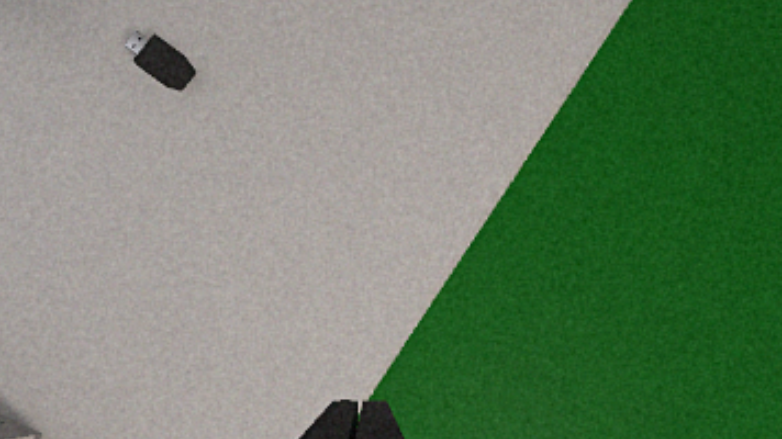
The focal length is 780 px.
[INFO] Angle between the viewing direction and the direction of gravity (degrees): 11
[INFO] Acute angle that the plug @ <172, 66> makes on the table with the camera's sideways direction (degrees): 37
